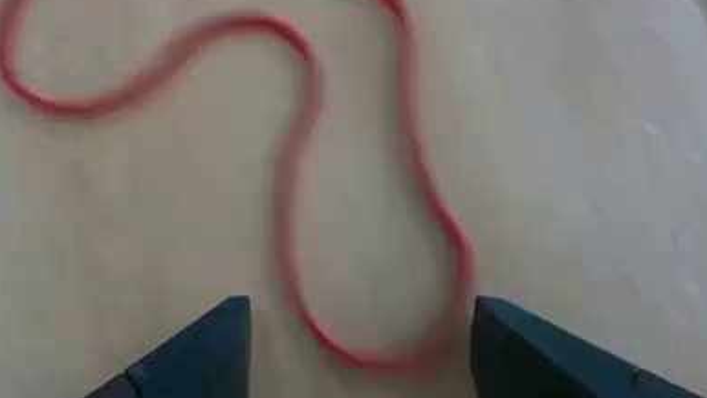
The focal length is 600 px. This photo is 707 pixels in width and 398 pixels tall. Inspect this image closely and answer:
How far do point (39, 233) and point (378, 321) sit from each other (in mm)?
65

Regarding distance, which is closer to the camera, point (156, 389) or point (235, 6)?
point (156, 389)

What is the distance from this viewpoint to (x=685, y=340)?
0.104 meters

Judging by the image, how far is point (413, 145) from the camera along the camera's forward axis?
0.113 metres

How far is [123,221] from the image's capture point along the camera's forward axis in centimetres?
10.9

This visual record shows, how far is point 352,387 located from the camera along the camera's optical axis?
0.102m

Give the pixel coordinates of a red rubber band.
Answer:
(303, 175)

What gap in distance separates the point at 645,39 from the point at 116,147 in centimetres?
10.4

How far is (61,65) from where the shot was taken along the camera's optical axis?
0.117 m

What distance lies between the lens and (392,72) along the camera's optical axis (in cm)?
11.7

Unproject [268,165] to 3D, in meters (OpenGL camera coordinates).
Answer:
(-0.016, 0.006, -0.112)

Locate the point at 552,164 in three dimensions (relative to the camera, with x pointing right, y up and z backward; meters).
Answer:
(0.036, 0.006, -0.112)

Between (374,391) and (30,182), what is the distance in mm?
76

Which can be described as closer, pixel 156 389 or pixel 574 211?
pixel 156 389

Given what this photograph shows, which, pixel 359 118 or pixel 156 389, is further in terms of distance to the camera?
pixel 359 118

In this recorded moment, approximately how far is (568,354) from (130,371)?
2.29 inches

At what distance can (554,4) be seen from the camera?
4.75 inches

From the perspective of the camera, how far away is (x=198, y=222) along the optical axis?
0.358 ft
